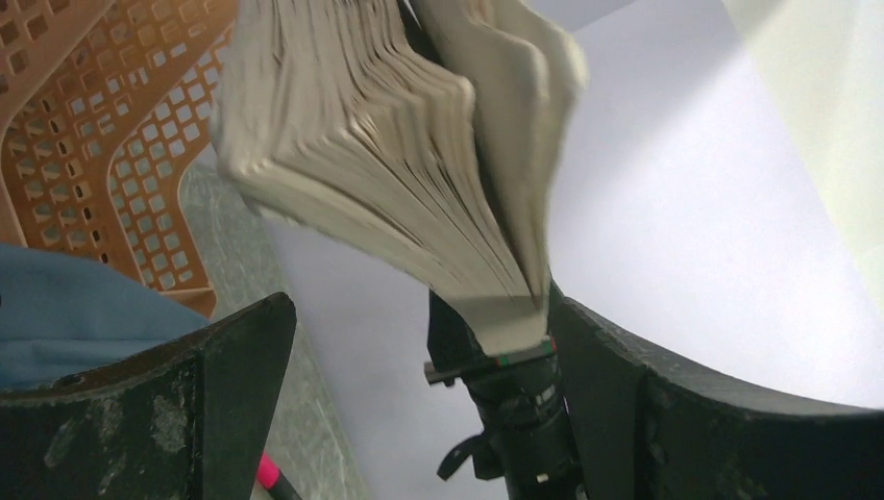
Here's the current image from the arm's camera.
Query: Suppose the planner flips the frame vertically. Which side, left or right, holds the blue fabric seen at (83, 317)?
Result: left
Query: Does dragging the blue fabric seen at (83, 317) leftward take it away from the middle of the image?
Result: yes
